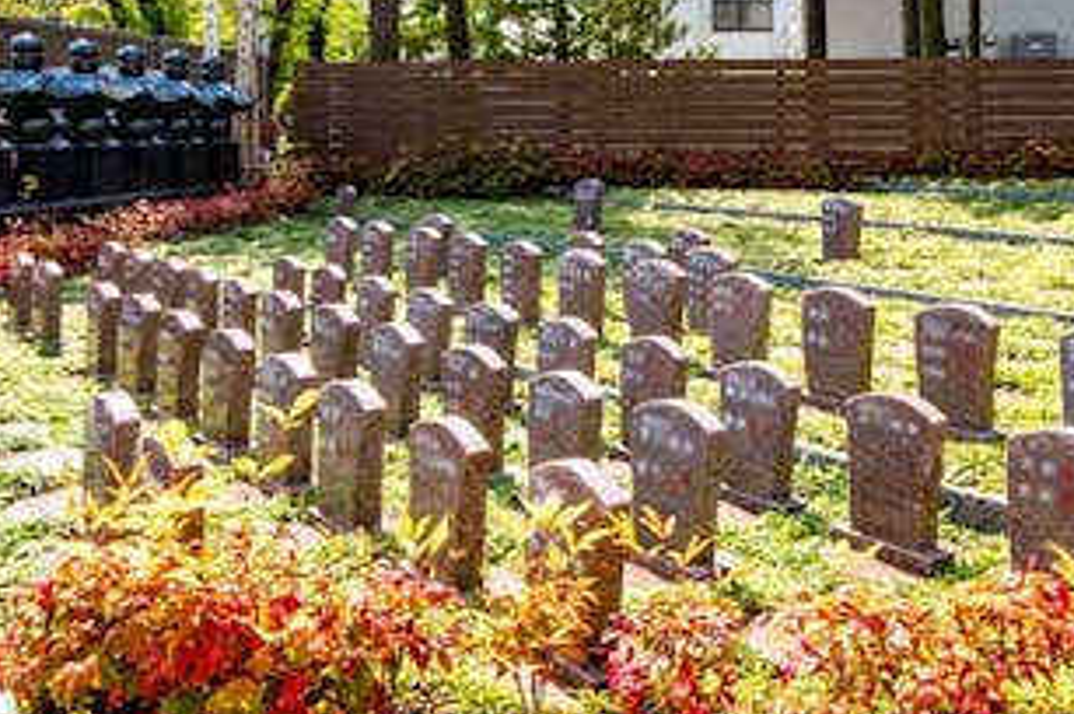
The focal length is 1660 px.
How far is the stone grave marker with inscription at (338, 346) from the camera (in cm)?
859.4
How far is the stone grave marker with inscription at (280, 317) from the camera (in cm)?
934.0
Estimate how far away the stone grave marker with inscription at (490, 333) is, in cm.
857.0
